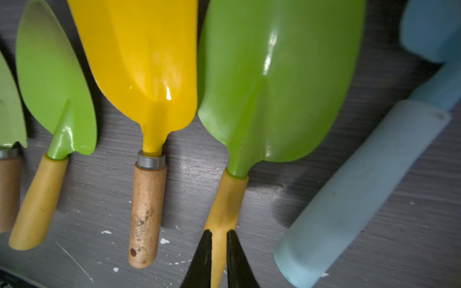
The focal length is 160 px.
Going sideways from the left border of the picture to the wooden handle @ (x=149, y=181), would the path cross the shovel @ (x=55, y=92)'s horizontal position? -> yes
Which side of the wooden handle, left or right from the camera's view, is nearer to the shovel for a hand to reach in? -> left
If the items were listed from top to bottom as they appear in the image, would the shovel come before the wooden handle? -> yes
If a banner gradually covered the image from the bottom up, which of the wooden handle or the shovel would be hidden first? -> the wooden handle
